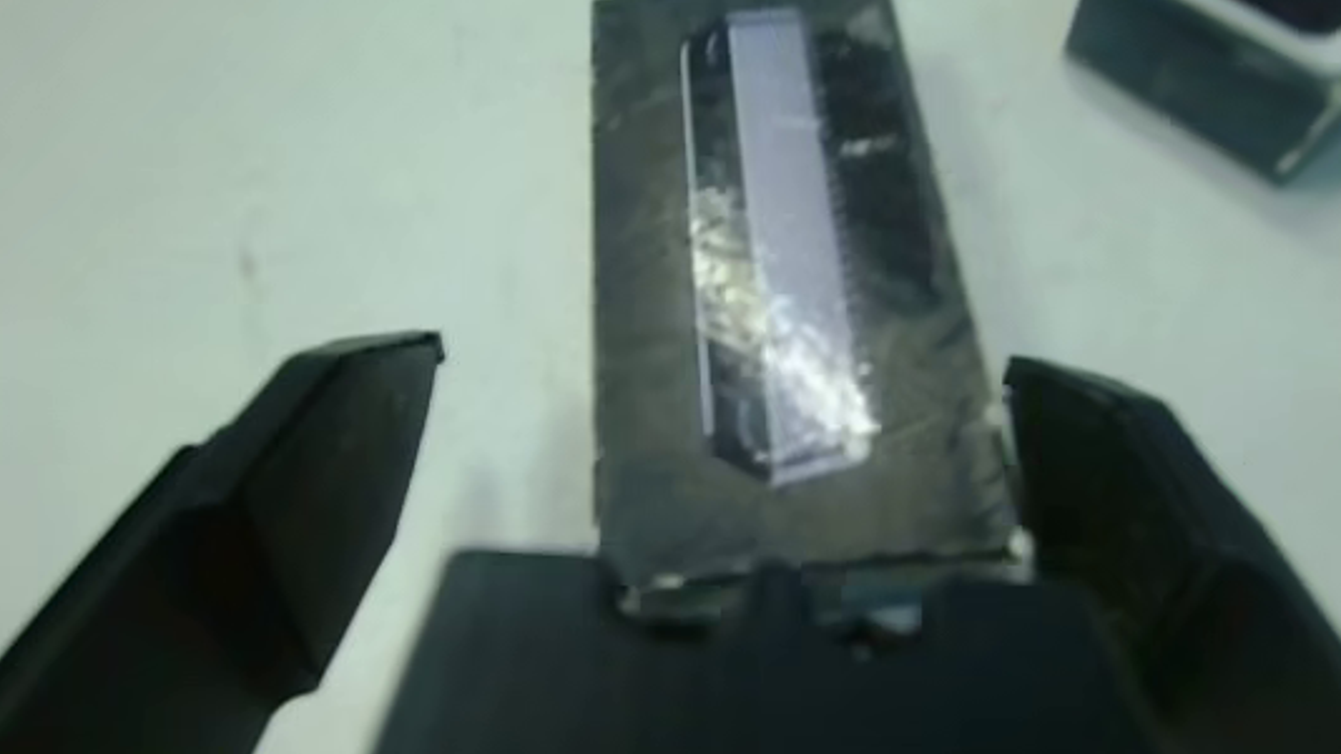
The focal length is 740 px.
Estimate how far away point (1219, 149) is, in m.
0.13
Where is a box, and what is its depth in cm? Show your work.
Position in the image: (797, 413)
Opposite edges: (596, 331), (954, 264)
Apparent size = √((954 − 596)² + (331 − 264)²) = 364 px
Physical size ≈ 5.0 cm
Distance = focal length × physical size ÷ apparent size = 740 × 5.0 ÷ 364 = 10.2 cm
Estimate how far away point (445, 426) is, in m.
0.14
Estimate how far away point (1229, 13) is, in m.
0.12
